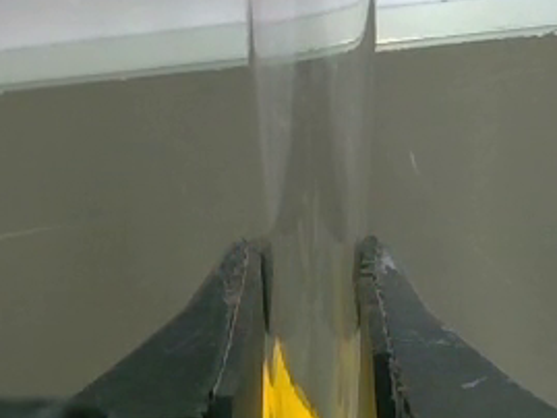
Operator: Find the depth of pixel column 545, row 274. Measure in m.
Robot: It's 0.330 metres away.
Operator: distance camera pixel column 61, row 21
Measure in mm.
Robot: It's 414 millimetres away.
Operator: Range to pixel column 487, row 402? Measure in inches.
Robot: Looks like 3.1 inches.
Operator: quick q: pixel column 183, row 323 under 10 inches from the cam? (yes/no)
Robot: yes
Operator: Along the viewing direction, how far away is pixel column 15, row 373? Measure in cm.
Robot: Depth: 35.0 centimetres.
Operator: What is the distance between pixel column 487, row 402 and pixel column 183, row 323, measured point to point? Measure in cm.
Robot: It comes to 4.2 centimetres.
